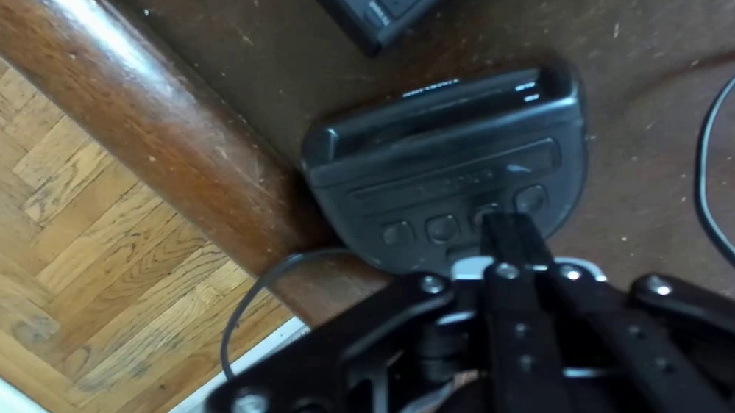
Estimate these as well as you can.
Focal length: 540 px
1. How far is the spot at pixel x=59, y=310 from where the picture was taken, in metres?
Roughly 1.131 metres.
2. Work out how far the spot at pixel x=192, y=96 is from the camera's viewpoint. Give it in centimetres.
Roughly 19.8 centimetres.
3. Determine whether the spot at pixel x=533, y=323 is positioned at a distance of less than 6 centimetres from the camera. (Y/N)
N.
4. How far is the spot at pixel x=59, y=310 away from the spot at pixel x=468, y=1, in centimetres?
Roughly 117.9 centimetres.
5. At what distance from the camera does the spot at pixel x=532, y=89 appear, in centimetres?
Roughly 17.0 centimetres.
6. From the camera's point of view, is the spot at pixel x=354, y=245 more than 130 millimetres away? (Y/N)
Y.
